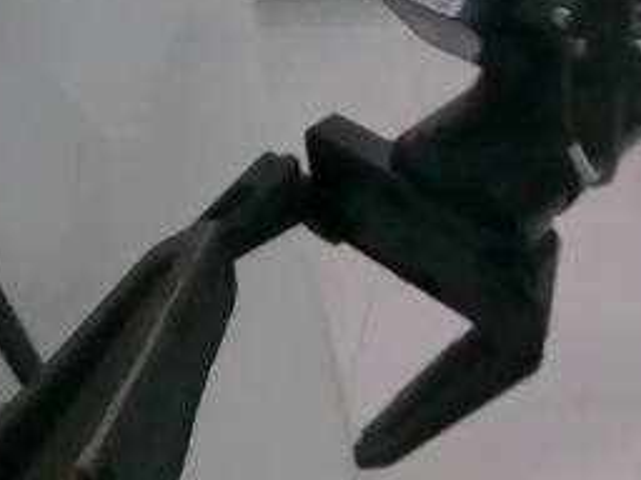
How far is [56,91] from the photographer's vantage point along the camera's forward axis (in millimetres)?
372

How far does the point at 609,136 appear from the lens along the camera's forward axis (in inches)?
11.97

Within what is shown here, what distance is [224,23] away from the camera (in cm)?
54.6

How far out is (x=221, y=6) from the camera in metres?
0.547

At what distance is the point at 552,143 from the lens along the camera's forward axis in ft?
0.927

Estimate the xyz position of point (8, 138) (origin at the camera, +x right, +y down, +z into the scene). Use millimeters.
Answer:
(-115, -38, 339)

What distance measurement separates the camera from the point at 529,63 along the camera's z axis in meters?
0.266

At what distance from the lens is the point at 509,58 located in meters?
0.265

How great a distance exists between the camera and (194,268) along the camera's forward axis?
4.70 inches

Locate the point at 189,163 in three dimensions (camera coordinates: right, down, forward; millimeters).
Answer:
(-73, -43, 497)

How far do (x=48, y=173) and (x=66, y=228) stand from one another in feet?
0.085

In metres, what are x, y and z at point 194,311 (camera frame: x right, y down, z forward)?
(-0.017, 0.010, 0.118)

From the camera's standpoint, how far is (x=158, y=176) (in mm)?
462
